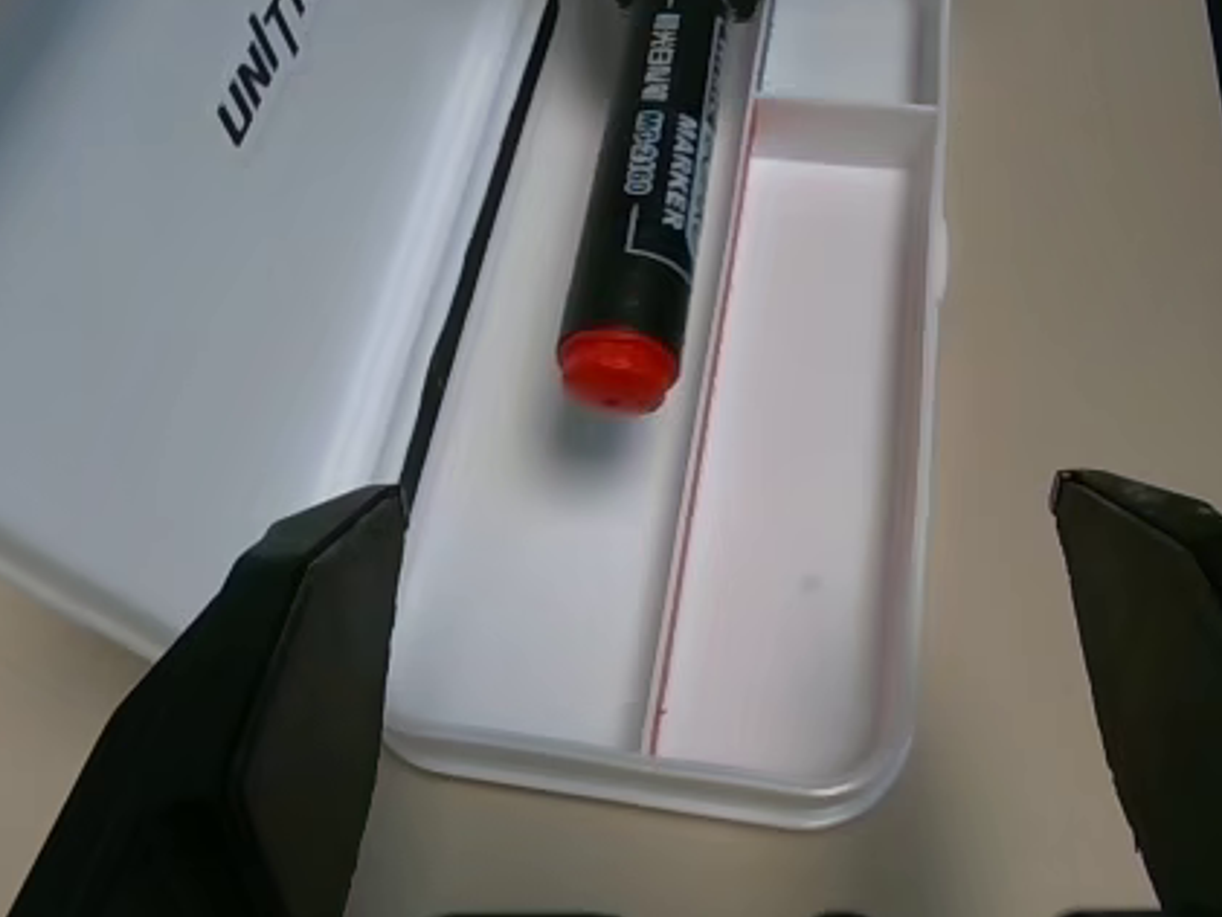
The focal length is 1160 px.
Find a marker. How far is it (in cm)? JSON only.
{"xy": [628, 294], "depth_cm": 17.0}
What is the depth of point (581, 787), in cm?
16.5
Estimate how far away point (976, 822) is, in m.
0.163
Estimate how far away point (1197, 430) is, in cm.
19.7
